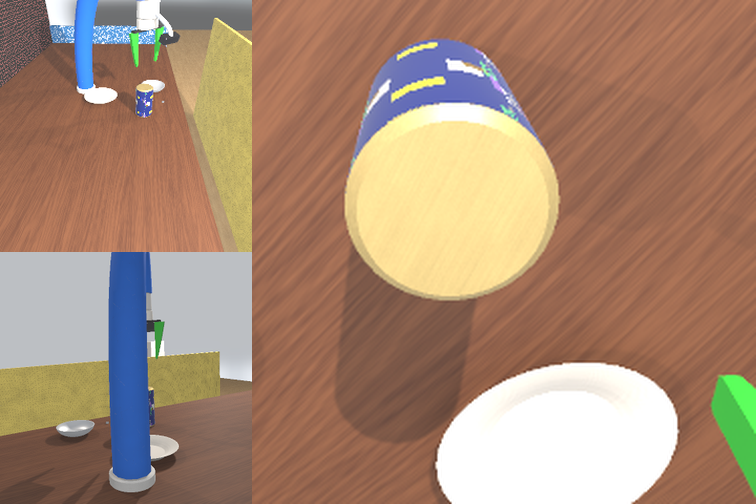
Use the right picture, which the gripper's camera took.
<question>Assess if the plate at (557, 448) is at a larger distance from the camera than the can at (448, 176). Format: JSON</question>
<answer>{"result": true}</answer>
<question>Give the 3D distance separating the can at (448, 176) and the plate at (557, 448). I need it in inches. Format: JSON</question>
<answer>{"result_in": 11}</answer>
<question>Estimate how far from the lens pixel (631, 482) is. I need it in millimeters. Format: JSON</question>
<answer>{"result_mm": 421}</answer>
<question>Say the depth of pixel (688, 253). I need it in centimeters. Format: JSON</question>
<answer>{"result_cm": 36}</answer>
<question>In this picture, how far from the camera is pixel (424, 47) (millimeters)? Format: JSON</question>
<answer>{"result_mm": 268}</answer>
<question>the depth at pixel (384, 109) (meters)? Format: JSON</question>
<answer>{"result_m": 0.20}</answer>
